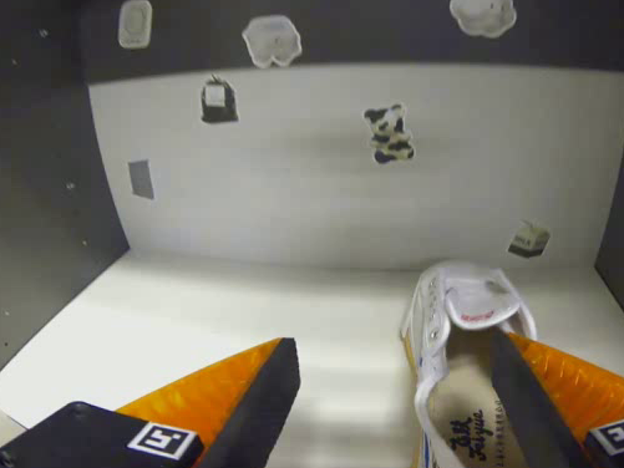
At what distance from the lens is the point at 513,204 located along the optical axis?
30.4cm

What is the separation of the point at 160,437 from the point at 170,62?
0.323 meters

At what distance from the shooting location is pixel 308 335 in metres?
0.303

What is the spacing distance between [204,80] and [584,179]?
33.7 cm

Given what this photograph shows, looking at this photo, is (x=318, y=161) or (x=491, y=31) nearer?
(x=491, y=31)

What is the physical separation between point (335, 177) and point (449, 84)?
0.126 m

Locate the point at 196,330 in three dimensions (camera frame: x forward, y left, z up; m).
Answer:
(0.313, 0.097, -0.092)

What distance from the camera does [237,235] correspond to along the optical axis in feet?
1.270

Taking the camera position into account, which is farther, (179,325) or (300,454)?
(179,325)

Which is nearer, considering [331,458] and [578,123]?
[331,458]

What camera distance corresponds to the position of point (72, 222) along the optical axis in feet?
1.129

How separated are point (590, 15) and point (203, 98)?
0.326m

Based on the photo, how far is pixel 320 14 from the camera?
10.05 inches

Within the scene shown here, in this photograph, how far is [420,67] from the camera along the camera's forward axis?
261 mm

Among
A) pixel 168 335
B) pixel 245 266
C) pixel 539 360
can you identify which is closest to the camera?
pixel 539 360

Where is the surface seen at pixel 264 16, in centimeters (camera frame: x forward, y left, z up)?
(26.6, 4.5, 18.6)

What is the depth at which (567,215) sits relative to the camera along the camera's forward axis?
0.296 meters

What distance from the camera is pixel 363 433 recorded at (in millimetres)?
215

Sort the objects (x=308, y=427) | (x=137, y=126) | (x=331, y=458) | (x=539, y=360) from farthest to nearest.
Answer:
(x=137, y=126), (x=308, y=427), (x=331, y=458), (x=539, y=360)

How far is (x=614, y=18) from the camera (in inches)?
7.57

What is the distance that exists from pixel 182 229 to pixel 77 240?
11.3cm

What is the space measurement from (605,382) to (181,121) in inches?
14.08

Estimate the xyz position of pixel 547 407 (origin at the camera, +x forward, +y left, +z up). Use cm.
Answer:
(8.8, -6.1, -5.9)
